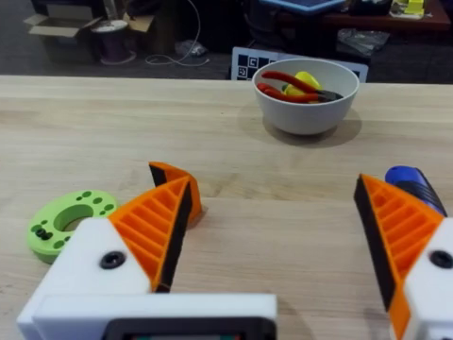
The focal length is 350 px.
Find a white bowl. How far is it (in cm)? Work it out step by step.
Position in the image: (299, 118)
Opposite edges: (257, 96), (354, 96)
Size in the image = 354 - 257 = 97 px
Actual size: about 12.7 cm
Distance = focal length * actual size / size in the image = 350 * 12.7 / 97 = 45.8 cm
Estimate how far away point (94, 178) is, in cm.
43.6
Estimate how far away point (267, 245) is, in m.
0.352
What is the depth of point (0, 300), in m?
0.307
